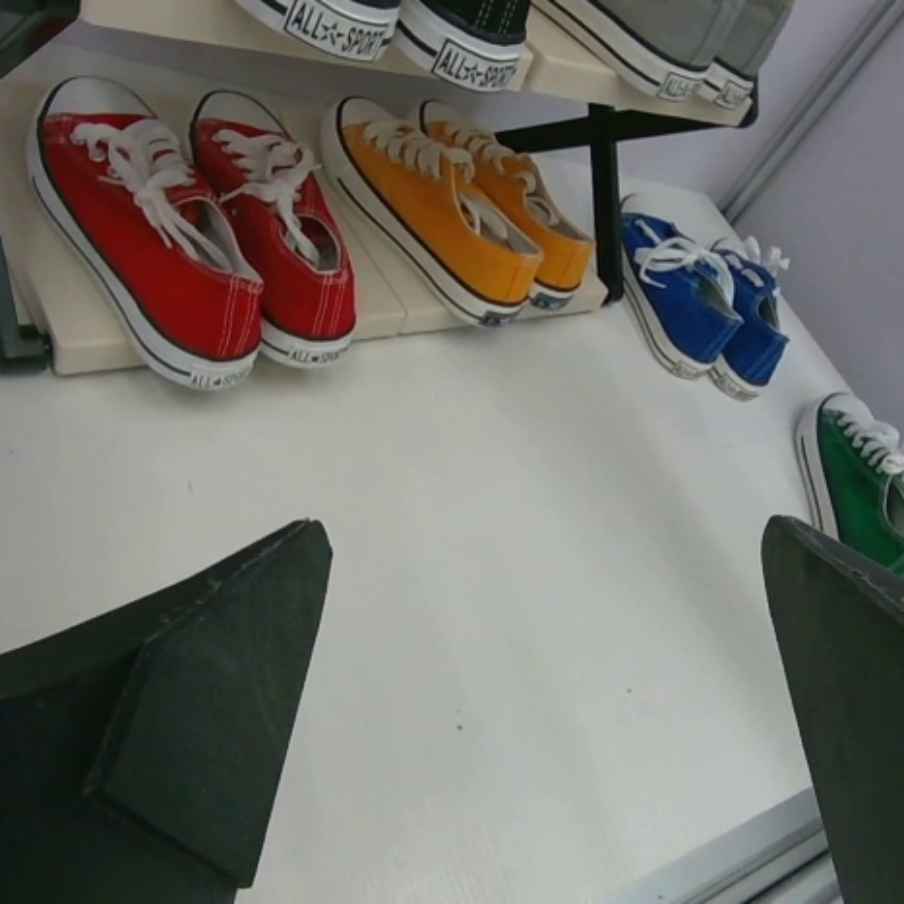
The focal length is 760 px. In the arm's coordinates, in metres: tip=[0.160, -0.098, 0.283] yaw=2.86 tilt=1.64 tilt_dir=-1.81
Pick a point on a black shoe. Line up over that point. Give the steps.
Black shoe: pixel (461, 22)
Spot straight below the gripper: (253, 874)
Gap right in the picture: about -0.040 m, after correcting for the viewing angle (in raw pixels, the point is right of the landing spot)
Gap up in the picture: about 0.255 m
Picture right, in the arm's axes = (cos(yaw), sin(yaw)) = (cos(2.86), sin(2.86)) = (-0.961, 0.278)
Picture up, in the arm's axes = (-sin(yaw), cos(yaw)) = (-0.278, -0.961)
Move = gap right * picture right + gap up * picture up = -0.040 * (-0.961, 0.278) + 0.255 * (-0.278, -0.961) = (-0.032, -0.256) m
Target = tip + move = (0.160, -0.098) + (-0.032, -0.256) = (0.128, -0.354) m
Length of the move = sqrt((-0.032)^2 + (-0.256)^2) = 0.258 m
Already lined up (within 0.02 m)? 0.258 >= 0.02, so no
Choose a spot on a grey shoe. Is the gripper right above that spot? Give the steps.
Grey shoe: pixel (655, 28)
Spot straight below the gripper: (253, 874)
Gap right in the picture: about 0.069 m
Gap up in the picture: about 0.399 m
Picture right, in the arm's axes = (cos(yaw), sin(yaw)) = (cos(2.86), sin(2.86)) = (-0.961, 0.278)
Picture up, in the arm's axes = (-sin(yaw), cos(yaw)) = (-0.278, -0.961)
Move = gap right * picture right + gap up * picture up = 0.069 * (-0.961, 0.278) + 0.399 * (-0.278, -0.961) = (-0.177, -0.364) m
Target = tip + move = (0.160, -0.098) + (-0.177, -0.364) = (-0.017, -0.462) m
Length of the move = sqrt((-0.177)^2 + (-0.364)^2) = 0.405 m
Lined up (within 0.02 m)? 0.405 >= 0.02, so no
